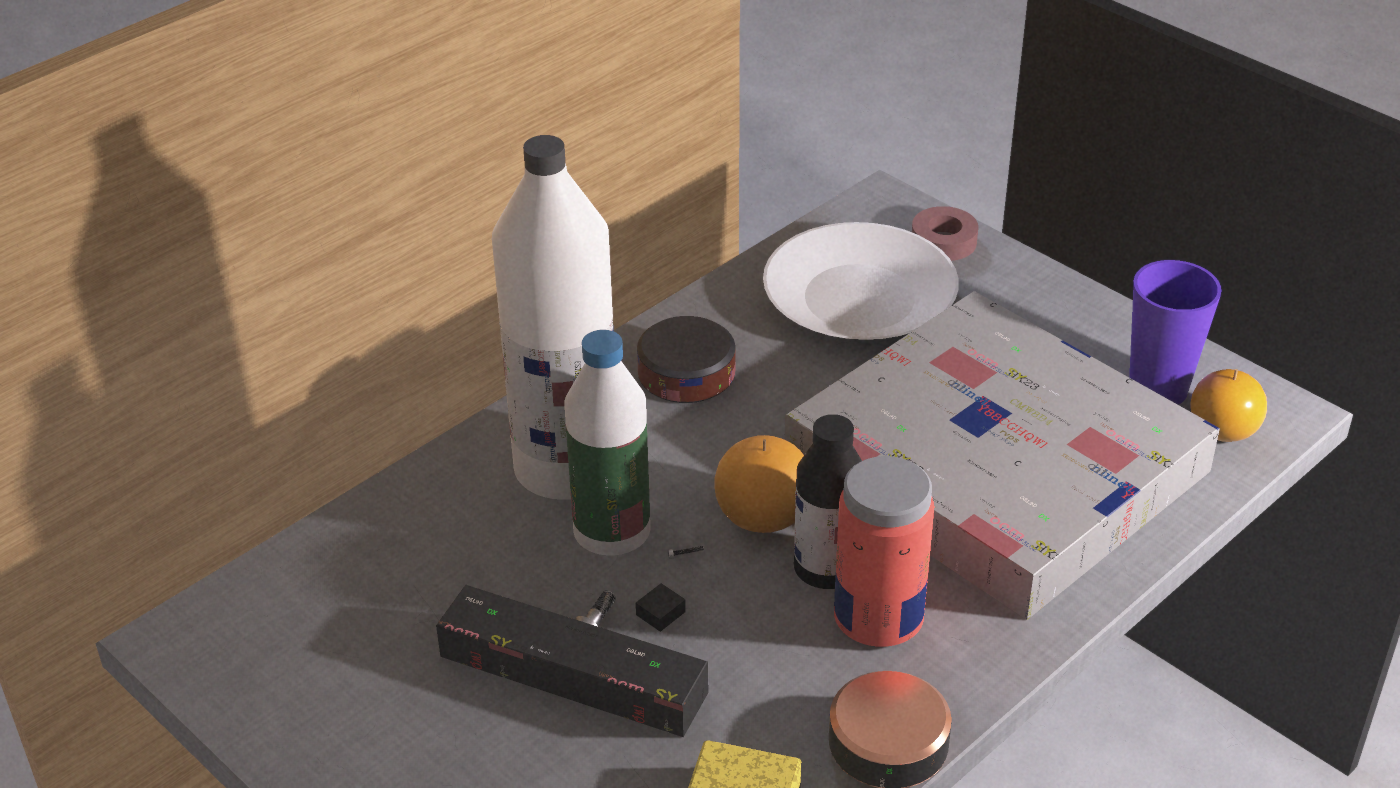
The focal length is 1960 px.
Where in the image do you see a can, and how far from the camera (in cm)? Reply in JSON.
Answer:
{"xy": [686, 359], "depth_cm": 167.1}

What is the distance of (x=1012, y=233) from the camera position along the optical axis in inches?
86.86

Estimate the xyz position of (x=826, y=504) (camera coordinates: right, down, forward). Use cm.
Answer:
(9.4, 8.2, 145.4)

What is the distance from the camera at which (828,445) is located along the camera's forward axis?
1.431 metres

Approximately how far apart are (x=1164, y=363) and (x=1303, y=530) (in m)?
0.558

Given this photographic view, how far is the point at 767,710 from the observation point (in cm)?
141.9

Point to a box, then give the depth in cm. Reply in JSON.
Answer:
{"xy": [574, 660], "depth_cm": 141.0}

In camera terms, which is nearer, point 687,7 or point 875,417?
point 875,417

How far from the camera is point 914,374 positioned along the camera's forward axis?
1632 millimetres

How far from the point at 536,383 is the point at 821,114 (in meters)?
1.879

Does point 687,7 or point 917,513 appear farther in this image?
point 687,7

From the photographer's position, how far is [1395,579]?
6.678 feet

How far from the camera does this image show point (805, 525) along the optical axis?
147.9 centimetres

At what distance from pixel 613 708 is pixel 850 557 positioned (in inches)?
7.98

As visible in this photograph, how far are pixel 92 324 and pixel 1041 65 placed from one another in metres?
1.011

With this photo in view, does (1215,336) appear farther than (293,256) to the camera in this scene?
Yes

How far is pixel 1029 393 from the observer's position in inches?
63.45

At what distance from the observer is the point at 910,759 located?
52.85 inches

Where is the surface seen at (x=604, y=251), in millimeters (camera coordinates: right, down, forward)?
(-71, -107, 1466)
